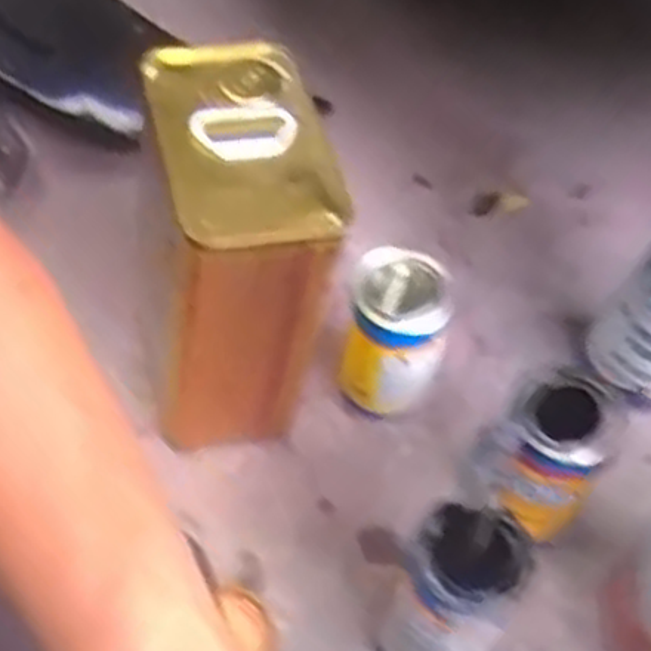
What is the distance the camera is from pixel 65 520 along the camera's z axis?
310mm

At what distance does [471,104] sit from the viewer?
100.4 cm

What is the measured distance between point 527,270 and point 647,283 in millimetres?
153

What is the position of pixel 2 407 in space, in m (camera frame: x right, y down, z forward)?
(-0.106, 0.027, 0.326)

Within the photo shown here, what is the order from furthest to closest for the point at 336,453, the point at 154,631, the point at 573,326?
the point at 573,326 → the point at 336,453 → the point at 154,631

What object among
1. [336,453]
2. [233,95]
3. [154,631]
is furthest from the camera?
[336,453]

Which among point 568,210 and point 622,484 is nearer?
point 622,484

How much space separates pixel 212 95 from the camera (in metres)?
0.64

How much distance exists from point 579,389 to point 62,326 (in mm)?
426

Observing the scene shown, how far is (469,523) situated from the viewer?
0.62m

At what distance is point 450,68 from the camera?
1035 mm

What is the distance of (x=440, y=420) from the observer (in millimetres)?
825

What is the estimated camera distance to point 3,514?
0.31m

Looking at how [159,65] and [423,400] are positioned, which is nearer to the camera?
[159,65]

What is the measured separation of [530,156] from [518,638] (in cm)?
44.8

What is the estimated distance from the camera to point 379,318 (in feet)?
2.32

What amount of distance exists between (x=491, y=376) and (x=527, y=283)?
0.09m

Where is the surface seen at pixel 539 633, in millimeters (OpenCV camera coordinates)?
(147, 215, 734)

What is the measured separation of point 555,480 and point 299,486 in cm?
18.9

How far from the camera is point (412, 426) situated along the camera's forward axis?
0.81 m

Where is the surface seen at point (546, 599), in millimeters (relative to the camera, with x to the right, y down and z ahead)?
(155, 195, 749)

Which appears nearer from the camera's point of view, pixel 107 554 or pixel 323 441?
pixel 107 554

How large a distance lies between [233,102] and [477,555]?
0.31m
